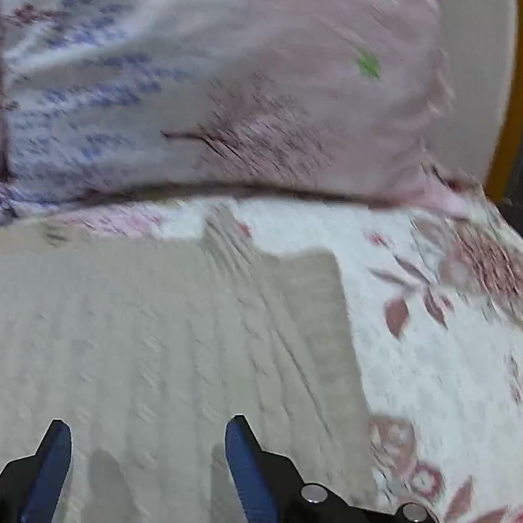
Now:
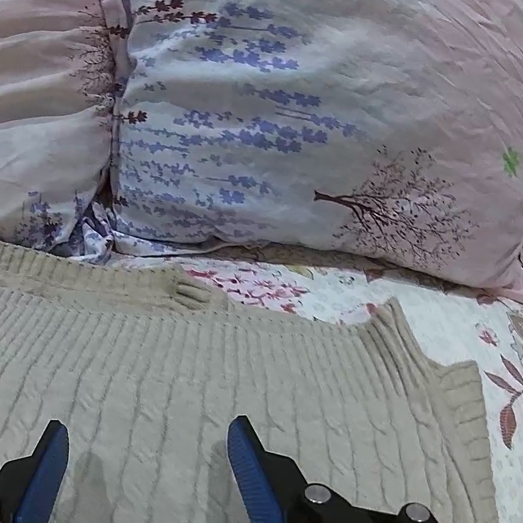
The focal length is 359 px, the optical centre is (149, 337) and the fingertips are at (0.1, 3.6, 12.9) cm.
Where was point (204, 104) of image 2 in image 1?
[57, 83]
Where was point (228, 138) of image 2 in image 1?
[79, 106]
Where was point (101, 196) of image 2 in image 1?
[2, 174]
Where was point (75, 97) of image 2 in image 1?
out of view
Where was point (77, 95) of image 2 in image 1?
out of view
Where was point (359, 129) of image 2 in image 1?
[188, 71]
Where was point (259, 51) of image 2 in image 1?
[93, 30]
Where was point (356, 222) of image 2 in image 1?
[212, 152]
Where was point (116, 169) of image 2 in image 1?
[8, 150]
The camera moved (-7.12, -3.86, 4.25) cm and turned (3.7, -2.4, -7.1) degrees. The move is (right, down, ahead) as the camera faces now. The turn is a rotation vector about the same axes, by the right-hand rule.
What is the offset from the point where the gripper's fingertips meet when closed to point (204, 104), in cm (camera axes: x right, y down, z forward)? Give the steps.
In image 1: (57, 83)
Lens distortion: too large to triangulate
Depth ≈ 18.7 cm
Right of the camera ≈ 3.4 cm
Down from the camera ≈ -14.5 cm
From the fingertips = (right, down, depth) - fingertips = (3.4, -14.5, 18.7) - (0.1, 3.6, 12.9) = (3.3, -18.1, 5.8) cm
If I closed now, would that point be between the fingertips? no
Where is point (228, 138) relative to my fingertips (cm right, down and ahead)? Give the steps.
In image 1: (79, 106)
Lens distortion: too large to triangulate
Depth ≈ 19.6 cm
Right of the camera ≈ 4.9 cm
Down from the camera ≈ -12.4 cm
From the fingertips = (right, down, depth) - fingertips = (4.9, -12.4, 19.6) - (0.1, 3.6, 12.9) = (4.8, -16.0, 6.7) cm
If I closed now, would that point be between the fingertips? no
